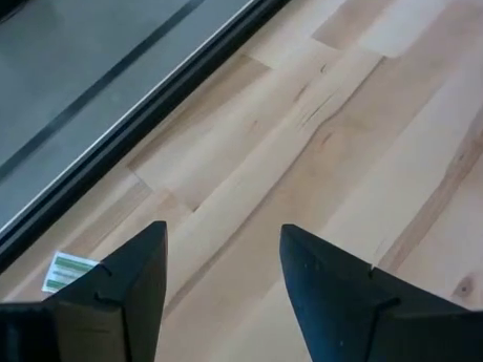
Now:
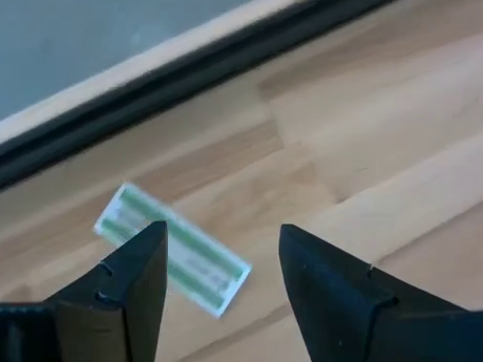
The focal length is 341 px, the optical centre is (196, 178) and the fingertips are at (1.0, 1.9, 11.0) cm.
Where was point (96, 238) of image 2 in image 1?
[44, 296]
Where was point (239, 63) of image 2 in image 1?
[114, 156]
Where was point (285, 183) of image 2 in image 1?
[157, 212]
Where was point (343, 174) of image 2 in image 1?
[193, 192]
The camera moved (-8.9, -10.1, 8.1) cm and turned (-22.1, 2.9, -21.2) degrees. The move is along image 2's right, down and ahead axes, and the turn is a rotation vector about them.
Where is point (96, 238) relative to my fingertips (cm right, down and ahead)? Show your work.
In image 1: (44, 296)
Lens distortion: small
With the camera's turn undone = (44, 296) rotated by (22.1, -2.9, 21.2) degrees = (19, 99)
Shift in y = 99 - 238 = -139 px
Pixels from centre = 99 - 178 = -79 px
Depth = (focal length × move down - pixels from centre × move ahead) / shift = (341 × (-10.1) - (-79) × 8.1) / (-139) = (-3444.1 - (-639.9)) / (-139) = -2804.2 / (-139) = 20.2 cm
Right of the camera = (x - centre x) × depth / focal length = (96 - 196) × 20.2 / 341 = -5.9 cm
Down from the camera = (y - centre y) × depth / focal length = (238 - 178) × 20.2 / 341 = 3.6 cm
From the fingertips = (right, down, depth) - fingertips = (-5.9, 3.6, 20.2) - (1.0, 1.9, 11.0) = (-6.9, 1.7, 9.2) cm
Between the fingers? no
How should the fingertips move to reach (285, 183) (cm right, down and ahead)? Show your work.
In image 1: (157, 212)
Lens distortion: small
With the camera's turn undone = (157, 212) rotated by (22.1, -2.9, 21.2) degrees = (152, 59)
Shift in x = 152 - 285 = -133 px
Pixels from centre = 152 - 196 = -44 px
Depth = (focal length × move right - pixels from centre × move ahead) / shift = (341 × (-8.9) - (-44) × 8.1) / (-133) = (-3034.9 - (-356.4)) / (-133) = -2678.5 / (-133) = 20.1 cm
Right of the camera = (x - centre x) × depth / focal length = (285 - 196) × 20.1 / 341 = 5.2 cm
Down from the camera = (y - centre y) × depth / focal length = (183 - 178) × 20.1 / 341 = 0.3 cm
From the fingertips = (right, down, depth) - fingertips = (5.2, 0.3, 20.1) - (1.0, 1.9, 11.0) = (4.2, -1.6, 9.1) cm
Between the fingers? no
